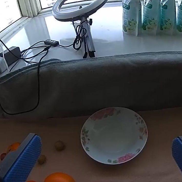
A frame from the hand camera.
camera range to the empty white floral bowl seen at 113,135: 42.3 centimetres
estimated depth of the point at 22,78: 40.0 centimetres
the grey folded blanket seen at 104,80 z distance from camera: 37.9 centimetres
depth to the point at 1,156: 40.2 centimetres
